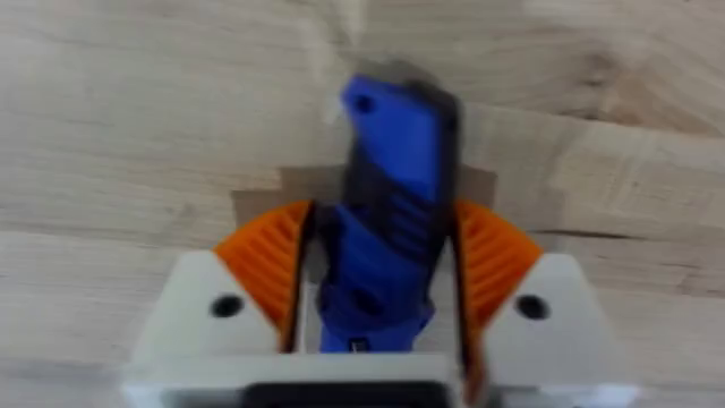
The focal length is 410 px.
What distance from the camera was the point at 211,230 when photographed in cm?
19.9

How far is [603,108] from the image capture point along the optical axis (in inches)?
7.09

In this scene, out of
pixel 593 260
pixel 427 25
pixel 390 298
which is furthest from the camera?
pixel 593 260

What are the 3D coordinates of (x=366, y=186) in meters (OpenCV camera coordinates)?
(0.000, -0.005, 0.175)

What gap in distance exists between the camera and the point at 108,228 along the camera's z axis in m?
0.196

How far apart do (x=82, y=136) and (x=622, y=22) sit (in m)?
0.226

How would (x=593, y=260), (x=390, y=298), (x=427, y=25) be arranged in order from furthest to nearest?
(x=593, y=260)
(x=390, y=298)
(x=427, y=25)

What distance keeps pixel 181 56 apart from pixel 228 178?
54 millimetres

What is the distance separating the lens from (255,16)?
0.157 m

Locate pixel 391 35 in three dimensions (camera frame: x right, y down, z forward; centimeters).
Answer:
(0.9, -6.4, 16.2)

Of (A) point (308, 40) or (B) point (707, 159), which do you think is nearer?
(A) point (308, 40)

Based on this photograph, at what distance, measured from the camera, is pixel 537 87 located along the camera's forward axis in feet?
0.572

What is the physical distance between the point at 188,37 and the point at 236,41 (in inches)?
0.70

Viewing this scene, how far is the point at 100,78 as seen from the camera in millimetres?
164

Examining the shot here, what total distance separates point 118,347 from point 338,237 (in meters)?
0.151

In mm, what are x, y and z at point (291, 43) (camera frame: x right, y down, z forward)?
(-29, -60, 162)

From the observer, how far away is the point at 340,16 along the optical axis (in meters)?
0.158

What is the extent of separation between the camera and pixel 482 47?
166mm

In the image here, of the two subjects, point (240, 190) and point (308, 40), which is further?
point (240, 190)

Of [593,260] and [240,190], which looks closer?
[240,190]

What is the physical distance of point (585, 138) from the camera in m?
0.186

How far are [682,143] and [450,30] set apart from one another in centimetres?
12.3

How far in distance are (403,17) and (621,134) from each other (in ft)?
0.366
